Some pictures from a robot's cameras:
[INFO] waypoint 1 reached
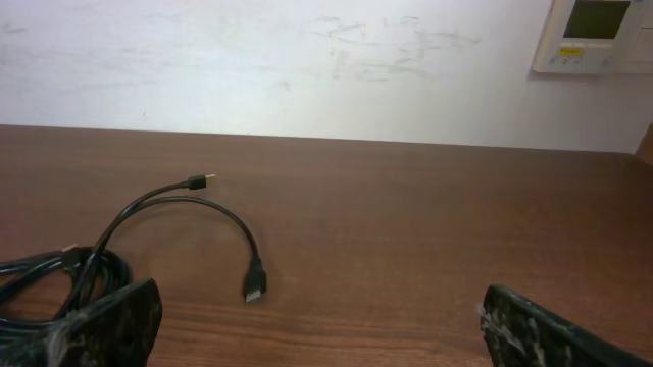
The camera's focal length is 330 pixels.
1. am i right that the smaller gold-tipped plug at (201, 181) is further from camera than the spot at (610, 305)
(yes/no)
yes
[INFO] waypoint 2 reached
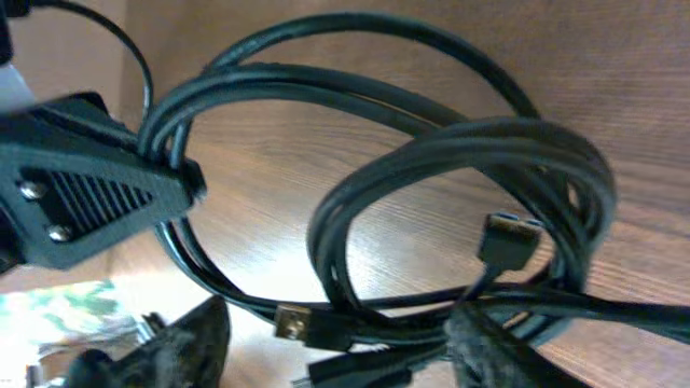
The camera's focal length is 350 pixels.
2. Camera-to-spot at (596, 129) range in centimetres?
16.8 cm
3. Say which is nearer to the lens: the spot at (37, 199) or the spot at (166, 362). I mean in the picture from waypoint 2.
the spot at (166, 362)
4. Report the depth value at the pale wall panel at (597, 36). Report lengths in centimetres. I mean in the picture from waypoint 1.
51.7 cm
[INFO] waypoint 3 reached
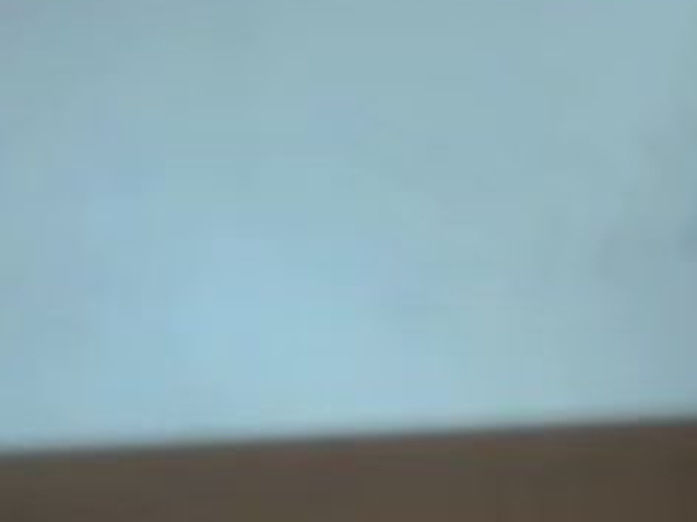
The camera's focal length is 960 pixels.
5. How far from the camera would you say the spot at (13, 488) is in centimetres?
70.8 cm
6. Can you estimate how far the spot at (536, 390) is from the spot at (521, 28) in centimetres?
25.4 cm
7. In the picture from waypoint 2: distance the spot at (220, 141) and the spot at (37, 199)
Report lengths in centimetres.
31.6 cm
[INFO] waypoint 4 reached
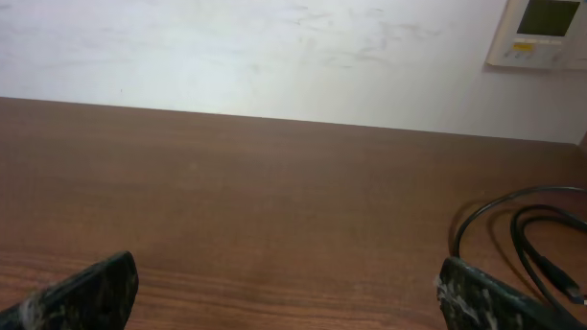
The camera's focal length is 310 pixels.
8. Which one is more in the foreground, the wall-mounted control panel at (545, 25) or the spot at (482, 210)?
the spot at (482, 210)
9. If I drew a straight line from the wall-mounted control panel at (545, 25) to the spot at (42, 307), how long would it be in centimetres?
70.5 cm
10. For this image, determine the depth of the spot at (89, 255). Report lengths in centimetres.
30.2 cm
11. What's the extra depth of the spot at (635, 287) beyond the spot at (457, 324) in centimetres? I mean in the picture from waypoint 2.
6.7 cm
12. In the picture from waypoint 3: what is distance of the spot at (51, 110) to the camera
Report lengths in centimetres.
67.1 cm
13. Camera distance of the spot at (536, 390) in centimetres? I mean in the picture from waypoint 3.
67.5 cm
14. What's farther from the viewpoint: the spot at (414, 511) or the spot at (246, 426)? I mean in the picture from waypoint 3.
the spot at (246, 426)
